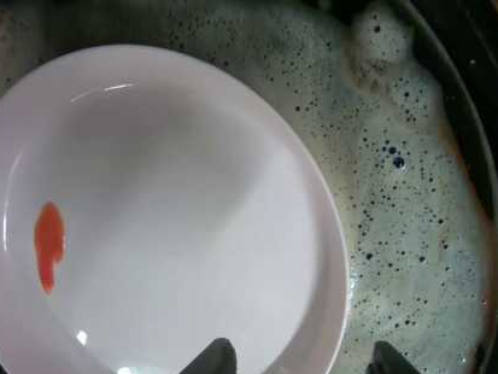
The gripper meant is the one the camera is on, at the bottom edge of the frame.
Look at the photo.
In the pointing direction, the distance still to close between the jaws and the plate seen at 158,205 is 9.9 cm.
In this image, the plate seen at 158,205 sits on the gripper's left.
